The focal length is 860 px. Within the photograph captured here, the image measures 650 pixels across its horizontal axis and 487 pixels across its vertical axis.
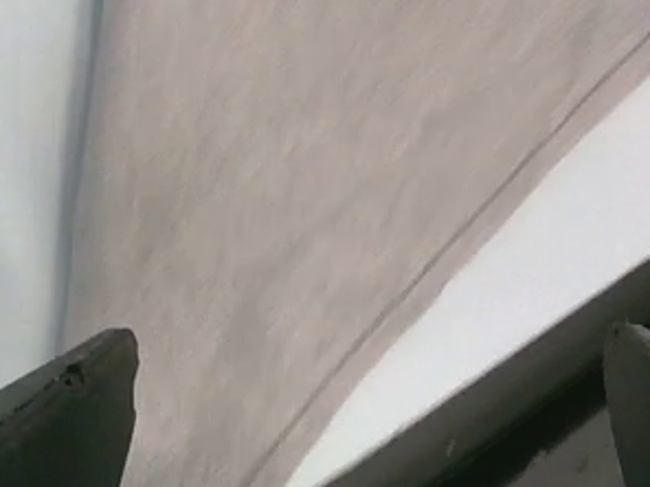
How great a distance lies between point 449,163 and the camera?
291 millimetres

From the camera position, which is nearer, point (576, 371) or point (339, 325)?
point (339, 325)

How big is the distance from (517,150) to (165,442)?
0.16 m

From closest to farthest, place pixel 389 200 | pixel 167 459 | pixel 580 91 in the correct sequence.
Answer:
1. pixel 167 459
2. pixel 389 200
3. pixel 580 91

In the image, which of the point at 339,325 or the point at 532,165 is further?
the point at 532,165

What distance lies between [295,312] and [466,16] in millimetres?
117

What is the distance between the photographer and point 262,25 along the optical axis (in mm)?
255

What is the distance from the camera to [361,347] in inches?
10.95

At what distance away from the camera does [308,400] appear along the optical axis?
269 mm

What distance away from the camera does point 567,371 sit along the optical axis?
32.8 centimetres

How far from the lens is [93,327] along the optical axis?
23.6 centimetres

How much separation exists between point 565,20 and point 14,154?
0.653 ft

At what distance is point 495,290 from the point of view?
305 mm

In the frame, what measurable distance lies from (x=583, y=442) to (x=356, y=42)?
6.87 inches

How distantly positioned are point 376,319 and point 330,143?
0.194 feet

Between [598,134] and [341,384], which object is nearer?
[341,384]

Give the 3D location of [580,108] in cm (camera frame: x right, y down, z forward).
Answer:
(9.6, -5.2, 31.9)

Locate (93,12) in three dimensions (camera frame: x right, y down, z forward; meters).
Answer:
(-0.063, -0.063, 0.234)

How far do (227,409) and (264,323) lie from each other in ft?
0.09

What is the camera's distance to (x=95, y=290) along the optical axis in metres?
0.24

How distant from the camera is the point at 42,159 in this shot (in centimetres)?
23.0

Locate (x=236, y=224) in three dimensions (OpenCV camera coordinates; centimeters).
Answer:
(-2.7, -0.6, 25.5)

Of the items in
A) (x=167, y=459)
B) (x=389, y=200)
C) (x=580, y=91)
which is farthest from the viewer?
(x=580, y=91)
